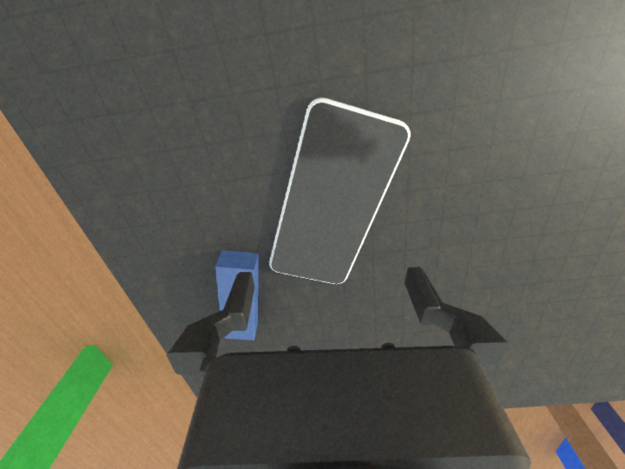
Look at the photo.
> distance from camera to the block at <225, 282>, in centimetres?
26.6 cm
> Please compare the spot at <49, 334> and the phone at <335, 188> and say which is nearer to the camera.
the phone at <335, 188>
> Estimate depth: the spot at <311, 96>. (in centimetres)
20.5 cm
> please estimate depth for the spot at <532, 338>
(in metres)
0.349 m
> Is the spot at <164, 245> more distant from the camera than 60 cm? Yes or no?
no
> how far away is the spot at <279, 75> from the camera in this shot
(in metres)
0.198 m
